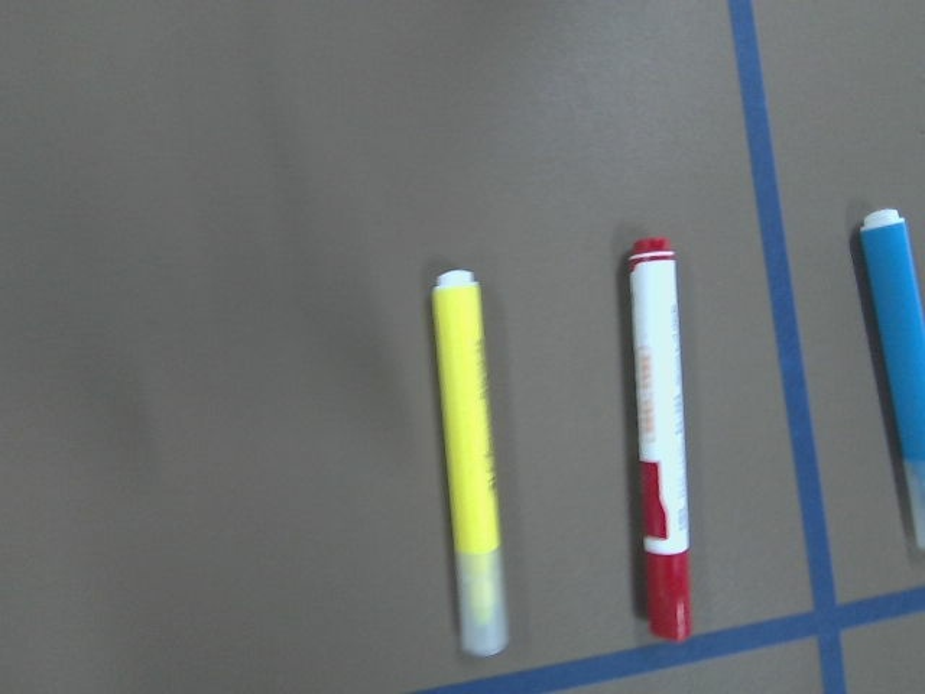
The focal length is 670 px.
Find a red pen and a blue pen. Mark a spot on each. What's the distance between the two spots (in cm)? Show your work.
Red pen: pixel (658, 450), depth ≈ 23.3 cm
Blue pen: pixel (896, 363), depth ≈ 24.7 cm
Offset in the image plane ≈ 9.7 cm
Depth offset = 24.7 − 23.3 = 1.4 cm
Distance = √(offset in the image plane² + depth offset²) = √(9.7² + 1.4²) = 9.8 cm
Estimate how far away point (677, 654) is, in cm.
24.4
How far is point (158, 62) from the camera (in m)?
0.226
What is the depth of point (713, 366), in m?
0.244
